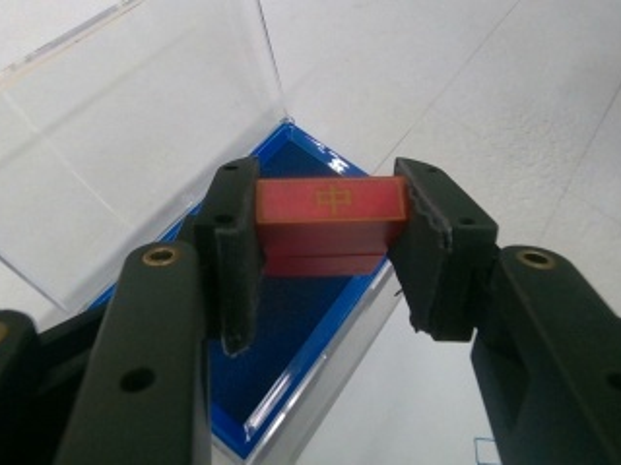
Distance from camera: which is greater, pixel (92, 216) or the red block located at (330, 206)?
pixel (92, 216)
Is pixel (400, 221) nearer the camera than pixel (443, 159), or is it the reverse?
pixel (400, 221)
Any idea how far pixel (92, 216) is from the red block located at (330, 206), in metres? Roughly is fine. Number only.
0.15
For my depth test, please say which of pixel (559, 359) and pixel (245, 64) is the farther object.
pixel (245, 64)
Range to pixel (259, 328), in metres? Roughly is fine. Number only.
0.17
